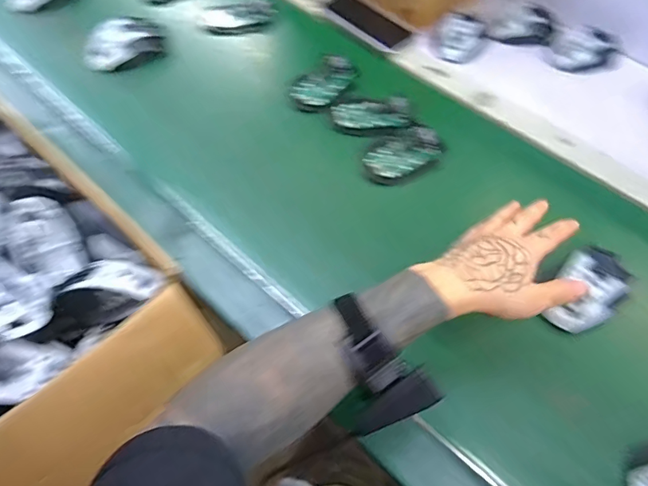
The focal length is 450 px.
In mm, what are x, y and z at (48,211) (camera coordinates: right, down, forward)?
(-299, -34, 496)

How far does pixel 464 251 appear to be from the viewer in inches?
14.62

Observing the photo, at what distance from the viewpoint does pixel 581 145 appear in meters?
0.622

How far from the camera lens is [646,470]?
392 mm

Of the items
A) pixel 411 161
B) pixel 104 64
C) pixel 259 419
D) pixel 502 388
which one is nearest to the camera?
pixel 259 419

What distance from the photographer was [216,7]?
2.428 ft

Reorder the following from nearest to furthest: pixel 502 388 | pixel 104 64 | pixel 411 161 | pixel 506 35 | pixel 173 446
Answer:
pixel 173 446 → pixel 502 388 → pixel 411 161 → pixel 104 64 → pixel 506 35

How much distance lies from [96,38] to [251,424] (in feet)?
1.966

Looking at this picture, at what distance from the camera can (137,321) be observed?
0.414 m

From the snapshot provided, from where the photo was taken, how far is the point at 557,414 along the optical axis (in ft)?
1.463

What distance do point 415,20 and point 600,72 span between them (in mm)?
310

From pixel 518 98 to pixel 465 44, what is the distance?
121 millimetres

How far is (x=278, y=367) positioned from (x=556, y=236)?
269mm

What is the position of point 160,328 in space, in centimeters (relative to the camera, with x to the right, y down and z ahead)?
(-15.3, 8.0, 42.6)

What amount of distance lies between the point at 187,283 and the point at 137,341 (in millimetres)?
70

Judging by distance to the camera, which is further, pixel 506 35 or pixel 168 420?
pixel 506 35

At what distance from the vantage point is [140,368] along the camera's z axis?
1.346 feet

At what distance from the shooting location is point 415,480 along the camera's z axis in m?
0.385

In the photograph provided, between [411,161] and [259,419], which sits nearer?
[259,419]

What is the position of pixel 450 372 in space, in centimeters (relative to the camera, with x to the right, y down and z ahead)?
(12.6, 12.9, 44.6)

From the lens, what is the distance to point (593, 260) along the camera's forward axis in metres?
0.477

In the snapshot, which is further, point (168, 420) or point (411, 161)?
point (411, 161)

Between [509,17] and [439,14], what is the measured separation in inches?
4.44
